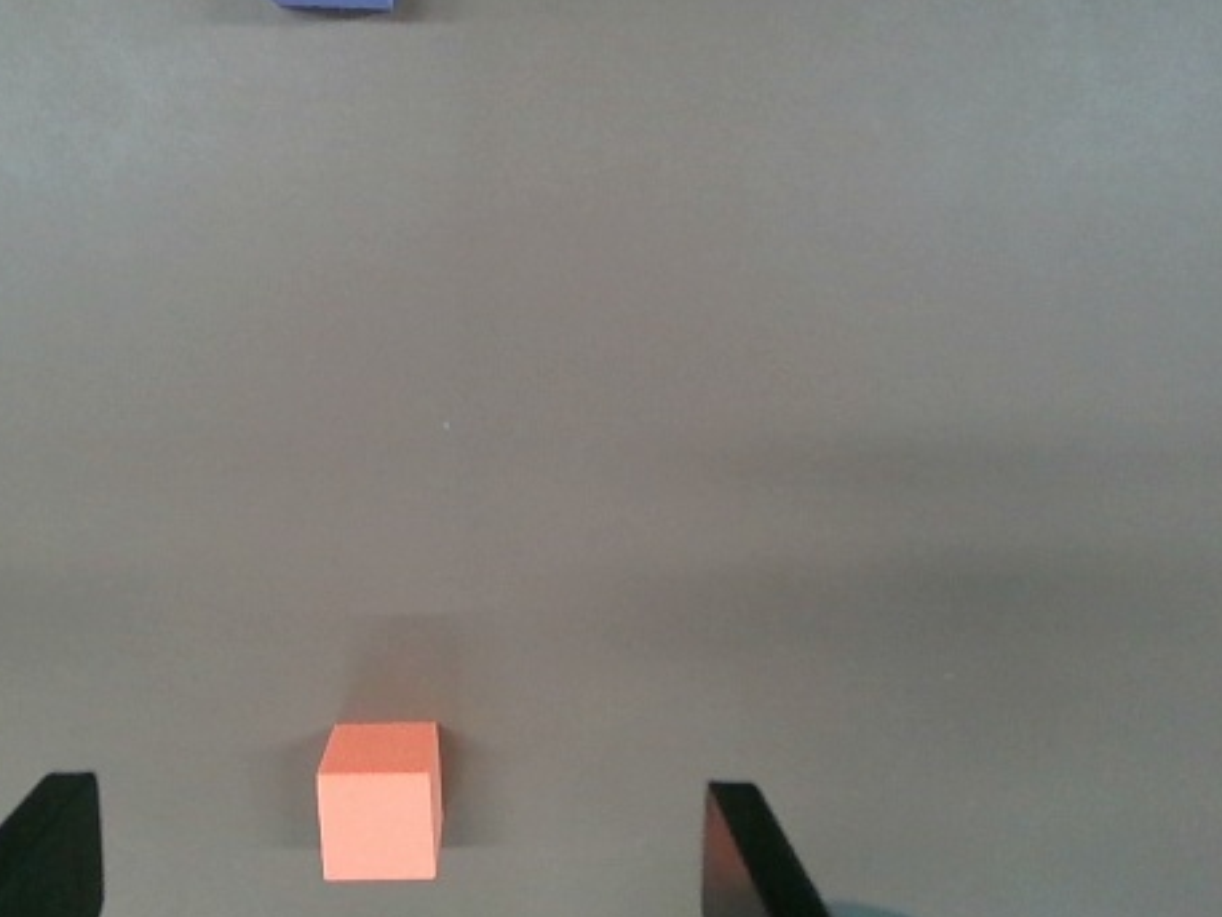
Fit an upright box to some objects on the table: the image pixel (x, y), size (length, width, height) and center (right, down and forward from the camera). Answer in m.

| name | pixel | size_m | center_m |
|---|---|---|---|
| orange cube | [378, 784] | [0.070, 0.061, 0.057] | [-0.126, 0.186, 0.576] |

